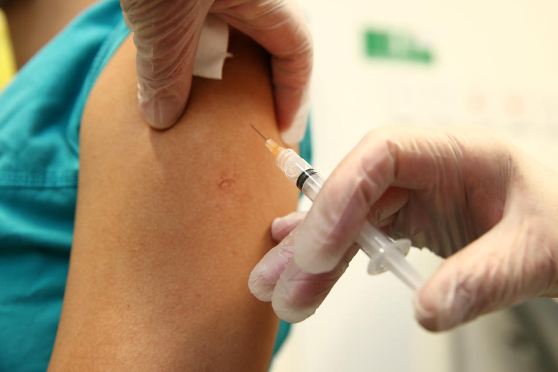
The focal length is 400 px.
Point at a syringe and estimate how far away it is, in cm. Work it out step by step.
Location: (368, 232)
Endpoints: (251, 125), (419, 286)
Apparent span = √((419 - 251)² + (286 - 125)²) = 233 px
Physical span ≈ 11.0 cm
Distance from the camera = focal length × physical span / apparent span = 400 × 11.0 / 233 = 18.9 cm
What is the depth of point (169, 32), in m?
0.208
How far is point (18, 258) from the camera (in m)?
0.261
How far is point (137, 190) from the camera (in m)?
0.230
